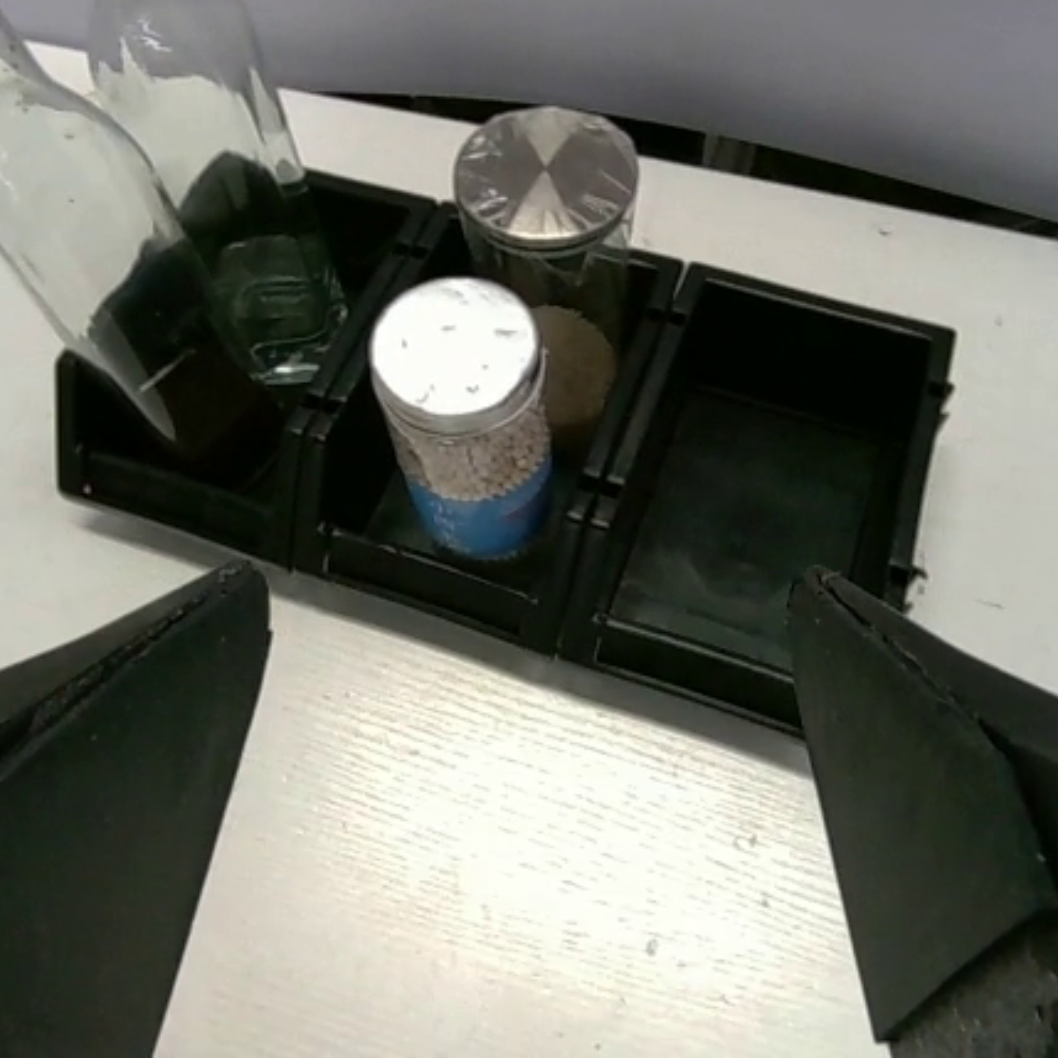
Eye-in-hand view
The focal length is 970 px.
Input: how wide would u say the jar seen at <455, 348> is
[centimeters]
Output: 5 centimeters
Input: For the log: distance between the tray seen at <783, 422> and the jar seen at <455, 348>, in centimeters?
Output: 21 centimeters
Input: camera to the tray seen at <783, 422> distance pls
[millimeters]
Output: 475 millimeters
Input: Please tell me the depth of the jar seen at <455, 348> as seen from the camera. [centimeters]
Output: 32 centimeters
